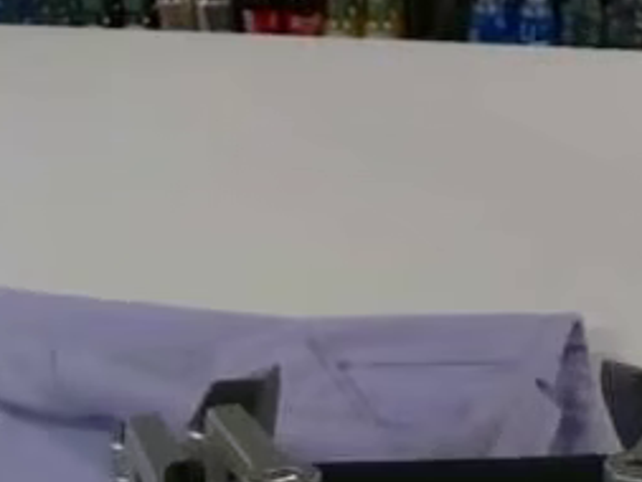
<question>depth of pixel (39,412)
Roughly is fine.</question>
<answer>35 centimetres</answer>
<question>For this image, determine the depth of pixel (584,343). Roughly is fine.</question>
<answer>34 centimetres</answer>
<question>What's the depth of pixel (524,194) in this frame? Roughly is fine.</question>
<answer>45 centimetres</answer>
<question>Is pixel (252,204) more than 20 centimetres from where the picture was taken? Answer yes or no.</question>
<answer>Yes</answer>
